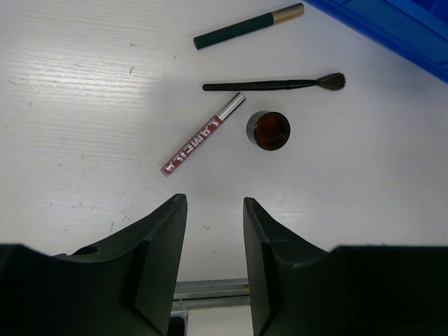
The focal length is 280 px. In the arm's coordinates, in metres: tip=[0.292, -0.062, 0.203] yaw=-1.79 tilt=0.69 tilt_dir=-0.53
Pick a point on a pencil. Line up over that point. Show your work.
Pencil: at (245, 26)
Where the gripper would land: (181, 150)
Offset right in the image: about 0.073 m
Offset up in the image: about 0.137 m
Image right, in the arm's axes = (cos(yaw), sin(yaw)) = (cos(-1.79), sin(-1.79)) = (-0.217, -0.976)
Image up, in the arm's axes = (-sin(yaw), cos(yaw)) = (0.976, -0.217)
Move = offset right * image right + offset up * image up = 0.073 * (-0.217, -0.976) + 0.137 * (0.976, -0.217) = (0.118, -0.101) m
New position = tip + move = (0.292, -0.062) + (0.118, -0.101) = (0.410, -0.163) m
Length of the move = sqrt(0.118^2 + (-0.101)^2) = 0.155 m
Lined up already (within 0.02 m)? 0.155 >= 0.02, so no
